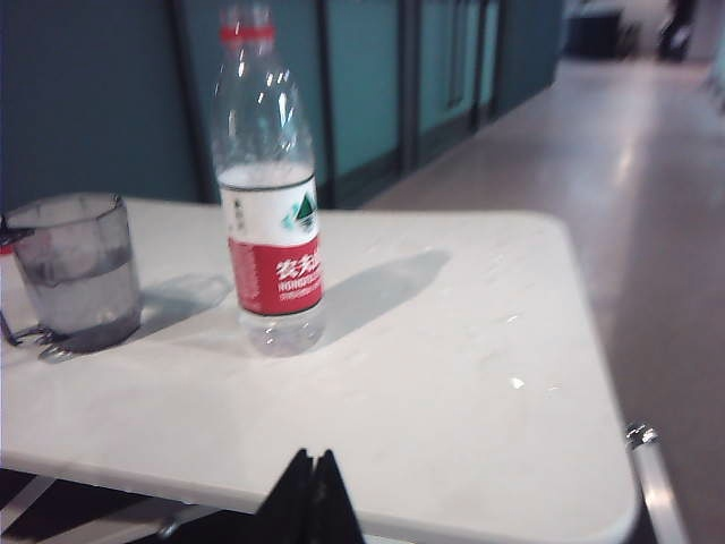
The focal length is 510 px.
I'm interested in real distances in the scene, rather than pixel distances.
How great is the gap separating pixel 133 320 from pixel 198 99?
5.724 ft

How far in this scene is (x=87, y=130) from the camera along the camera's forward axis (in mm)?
1593

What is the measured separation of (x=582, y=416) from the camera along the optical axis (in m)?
0.31

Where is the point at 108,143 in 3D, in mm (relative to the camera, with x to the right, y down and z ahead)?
(-838, -408, 1664)

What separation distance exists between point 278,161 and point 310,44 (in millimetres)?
2467

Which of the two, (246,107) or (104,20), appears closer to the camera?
(246,107)

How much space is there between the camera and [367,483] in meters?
0.27

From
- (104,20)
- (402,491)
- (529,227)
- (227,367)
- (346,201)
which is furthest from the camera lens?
(346,201)

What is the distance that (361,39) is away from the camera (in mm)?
2959

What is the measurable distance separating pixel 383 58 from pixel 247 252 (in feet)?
10.39

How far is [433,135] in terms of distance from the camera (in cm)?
413.6

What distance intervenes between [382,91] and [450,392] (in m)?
3.20

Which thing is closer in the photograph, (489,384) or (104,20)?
(489,384)

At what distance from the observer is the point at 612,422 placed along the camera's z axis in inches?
11.88

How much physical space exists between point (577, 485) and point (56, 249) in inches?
13.62

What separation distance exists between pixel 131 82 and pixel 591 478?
1838 mm

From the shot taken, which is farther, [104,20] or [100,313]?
[104,20]

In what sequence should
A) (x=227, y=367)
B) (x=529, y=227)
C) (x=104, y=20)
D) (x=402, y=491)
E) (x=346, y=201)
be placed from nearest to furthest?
1. (x=402, y=491)
2. (x=227, y=367)
3. (x=529, y=227)
4. (x=104, y=20)
5. (x=346, y=201)

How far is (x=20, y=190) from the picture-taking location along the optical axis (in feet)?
4.76

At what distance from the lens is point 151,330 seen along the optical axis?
41.6cm

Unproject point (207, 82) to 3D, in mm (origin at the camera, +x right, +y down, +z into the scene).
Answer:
(-620, -724, 1990)

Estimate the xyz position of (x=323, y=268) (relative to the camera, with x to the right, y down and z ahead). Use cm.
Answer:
(-4.6, -0.2, 51.3)

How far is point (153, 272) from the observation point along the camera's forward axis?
1.701ft
